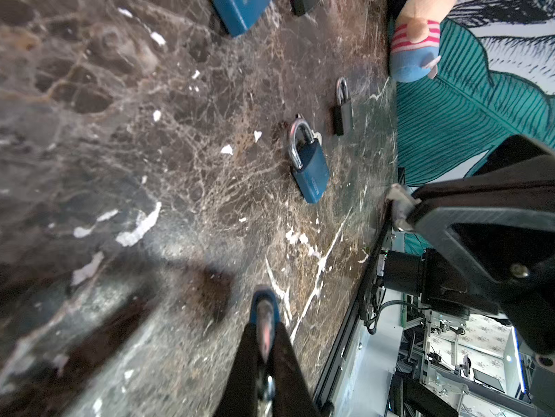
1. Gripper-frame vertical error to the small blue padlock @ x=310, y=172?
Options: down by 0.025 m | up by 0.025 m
up by 0.025 m
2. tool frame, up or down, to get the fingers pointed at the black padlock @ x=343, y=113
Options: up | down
up
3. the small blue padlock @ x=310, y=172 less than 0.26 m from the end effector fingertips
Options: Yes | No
Yes
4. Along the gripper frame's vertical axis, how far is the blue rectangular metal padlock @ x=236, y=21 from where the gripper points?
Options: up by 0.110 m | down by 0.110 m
up by 0.110 m
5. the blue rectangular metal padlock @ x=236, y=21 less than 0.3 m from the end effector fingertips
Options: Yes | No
Yes
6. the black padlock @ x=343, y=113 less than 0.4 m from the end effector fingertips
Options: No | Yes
Yes
